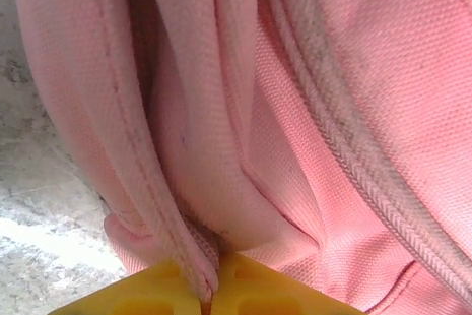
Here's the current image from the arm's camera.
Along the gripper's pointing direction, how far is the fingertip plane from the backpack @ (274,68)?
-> 1.8 cm.
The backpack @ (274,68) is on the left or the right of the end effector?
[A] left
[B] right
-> B
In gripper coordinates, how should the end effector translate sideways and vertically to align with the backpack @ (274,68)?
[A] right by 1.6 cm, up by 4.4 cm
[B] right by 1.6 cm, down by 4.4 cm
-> A
